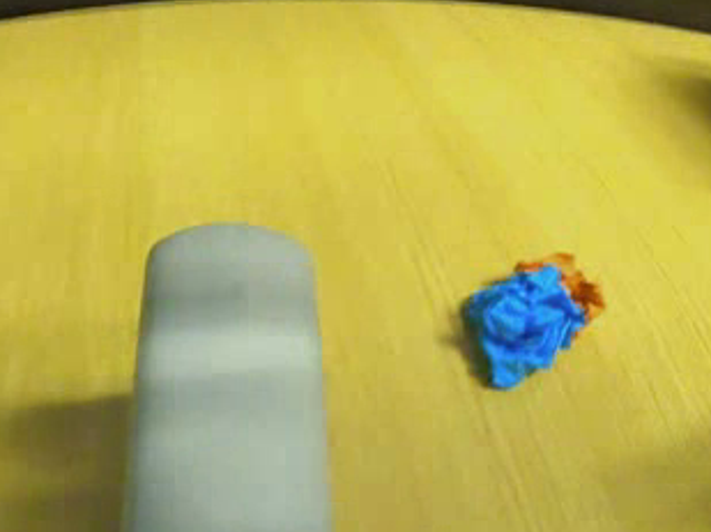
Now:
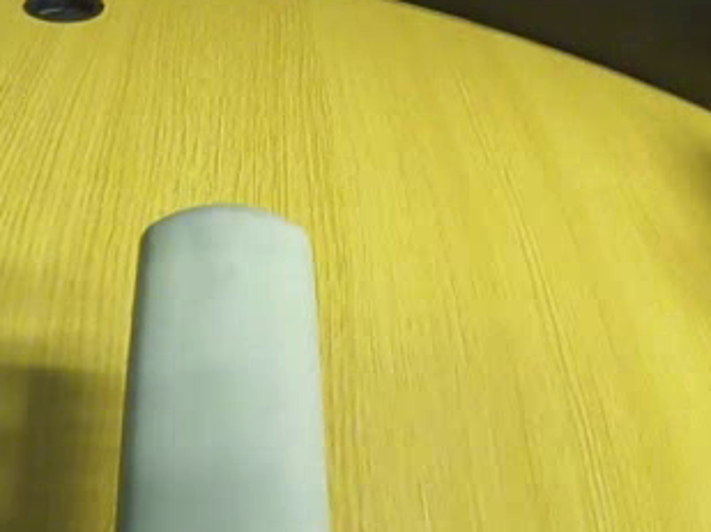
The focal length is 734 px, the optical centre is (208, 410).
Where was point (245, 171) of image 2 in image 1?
[56, 295]
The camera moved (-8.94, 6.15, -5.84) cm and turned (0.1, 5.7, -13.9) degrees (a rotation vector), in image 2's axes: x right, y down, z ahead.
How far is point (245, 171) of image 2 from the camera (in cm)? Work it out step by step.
Match in image 1: (56, 295)
Lens distortion: too large to triangulate
Estimated depth ≈ 33.0 cm
